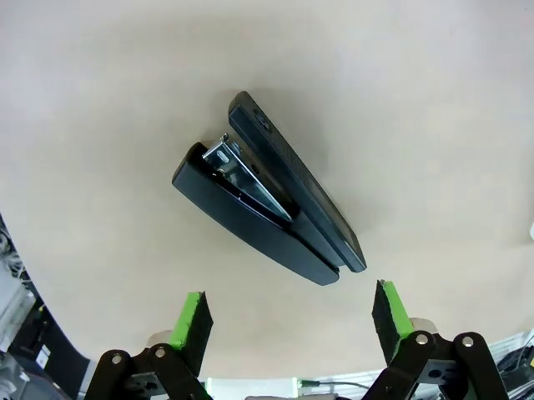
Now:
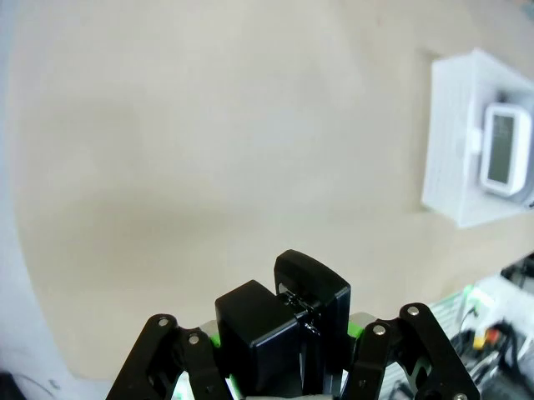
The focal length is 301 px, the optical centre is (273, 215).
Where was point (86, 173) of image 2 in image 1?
[54, 169]
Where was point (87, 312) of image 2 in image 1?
[82, 308]
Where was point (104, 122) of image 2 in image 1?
[63, 104]
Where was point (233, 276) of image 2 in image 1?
[246, 300]
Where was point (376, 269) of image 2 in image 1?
[445, 306]
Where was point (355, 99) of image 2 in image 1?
[462, 68]
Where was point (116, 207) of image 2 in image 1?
[92, 210]
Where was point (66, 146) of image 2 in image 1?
[29, 136]
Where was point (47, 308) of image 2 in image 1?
[45, 298]
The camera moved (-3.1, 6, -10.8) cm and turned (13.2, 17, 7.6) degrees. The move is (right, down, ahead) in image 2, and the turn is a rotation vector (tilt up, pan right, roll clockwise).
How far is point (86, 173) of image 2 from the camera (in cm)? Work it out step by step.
Same point in image 1: (54, 169)
Lens distortion: too large to triangulate
Estimated depth: about 22.2 cm
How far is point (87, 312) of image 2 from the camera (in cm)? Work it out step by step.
Same point in image 1: (82, 308)
Lens distortion: too large to triangulate
Estimated depth: about 25.3 cm
